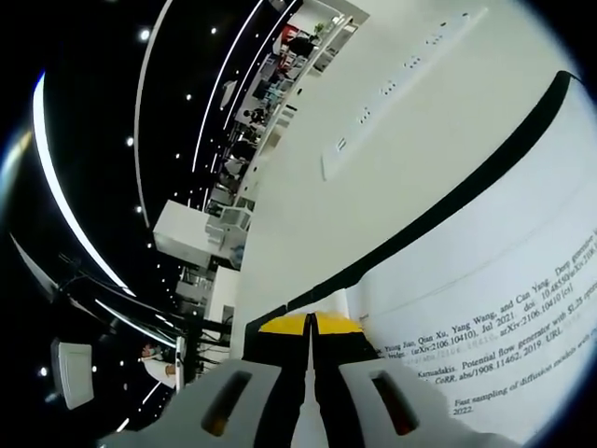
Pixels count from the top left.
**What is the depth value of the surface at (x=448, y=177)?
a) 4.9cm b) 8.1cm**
b

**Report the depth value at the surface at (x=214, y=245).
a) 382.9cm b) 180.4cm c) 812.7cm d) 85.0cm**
a

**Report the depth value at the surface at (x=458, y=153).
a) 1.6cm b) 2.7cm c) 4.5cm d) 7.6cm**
d

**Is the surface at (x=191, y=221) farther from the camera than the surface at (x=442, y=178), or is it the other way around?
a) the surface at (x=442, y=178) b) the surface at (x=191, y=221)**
b

